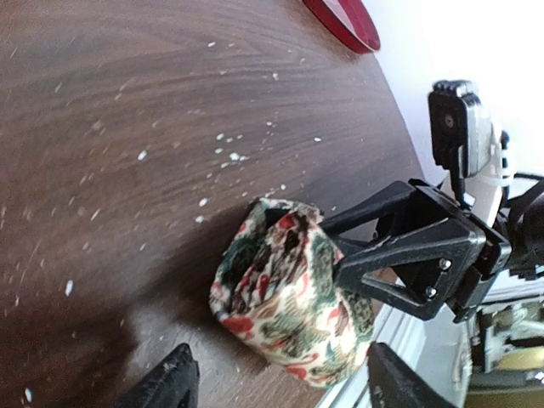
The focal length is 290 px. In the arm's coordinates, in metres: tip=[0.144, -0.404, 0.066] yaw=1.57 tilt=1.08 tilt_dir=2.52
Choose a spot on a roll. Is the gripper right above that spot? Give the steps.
Roll: at (288, 315)
Going straight down, the gripper lands at: (201, 343)
Gap right in the image ≈ 0.013 m
Gap up in the image ≈ 0.016 m
Image right, in the arm's axes = (cos(yaw), sin(yaw)) = (cos(1.57), sin(1.57)) = (0.001, 1.000)
Image up, in the arm's axes = (-sin(yaw), cos(yaw)) = (-1.000, 0.001)
Move = gap right × image right + gap up × image up = 0.013 × (0.001, 1.000) + 0.016 × (-1.000, 0.001) = (-0.016, 0.013) m
Goal = tip + move = (0.144, -0.404) + (-0.016, 0.013) = (0.128, -0.391) m
Distance to move = √((-0.016)² + 0.013²) = 0.021 m
Lined up (within 0.02 m)? 0.021 ≥ 0.02, so no
